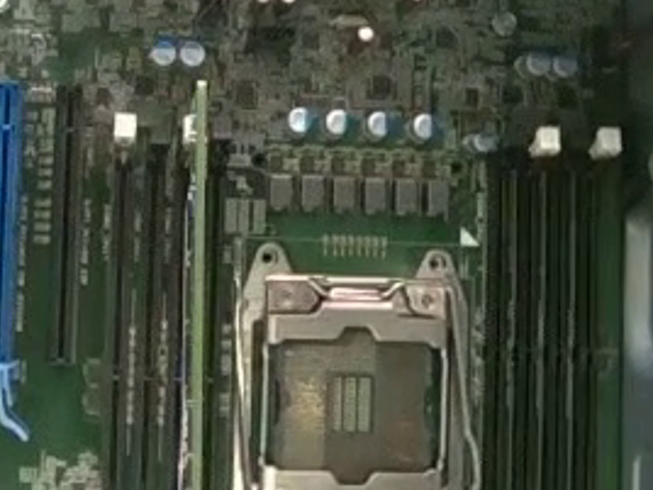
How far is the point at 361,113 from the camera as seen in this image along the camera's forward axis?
329 mm

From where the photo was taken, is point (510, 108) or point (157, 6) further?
point (510, 108)

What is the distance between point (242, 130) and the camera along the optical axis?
0.320 meters

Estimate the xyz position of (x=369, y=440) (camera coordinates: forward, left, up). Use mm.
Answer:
(322, -13, -64)

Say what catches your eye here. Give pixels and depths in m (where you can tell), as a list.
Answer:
- ram (198,344)
- CPU socket (354,408): 0.322 m

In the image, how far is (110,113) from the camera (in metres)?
0.311

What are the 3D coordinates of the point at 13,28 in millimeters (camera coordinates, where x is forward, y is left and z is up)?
(306, 104, 72)

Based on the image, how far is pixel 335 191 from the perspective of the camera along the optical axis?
320 mm

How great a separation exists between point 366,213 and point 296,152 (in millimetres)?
31

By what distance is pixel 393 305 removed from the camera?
1.070 feet

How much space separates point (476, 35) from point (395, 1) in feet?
0.098

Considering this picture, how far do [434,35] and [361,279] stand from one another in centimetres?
8.7

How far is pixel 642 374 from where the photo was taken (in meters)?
0.337

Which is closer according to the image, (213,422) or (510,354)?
(213,422)

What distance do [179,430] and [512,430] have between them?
0.111 metres

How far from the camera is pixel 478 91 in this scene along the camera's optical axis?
0.339 metres

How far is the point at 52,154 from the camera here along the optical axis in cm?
30.6
